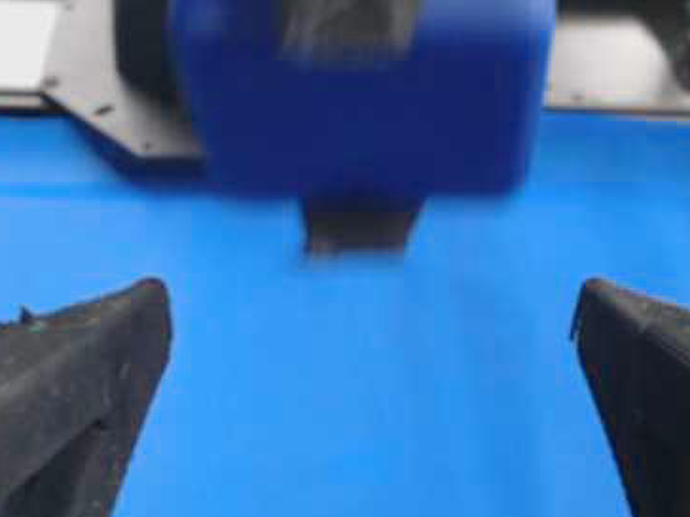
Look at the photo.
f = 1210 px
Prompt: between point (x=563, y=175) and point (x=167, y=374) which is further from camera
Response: point (x=563, y=175)

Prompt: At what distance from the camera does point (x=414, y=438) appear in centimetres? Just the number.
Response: 50.2

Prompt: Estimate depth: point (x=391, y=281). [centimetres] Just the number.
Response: 56.7

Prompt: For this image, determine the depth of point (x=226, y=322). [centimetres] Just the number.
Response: 54.0

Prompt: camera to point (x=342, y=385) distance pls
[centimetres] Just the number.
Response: 52.0

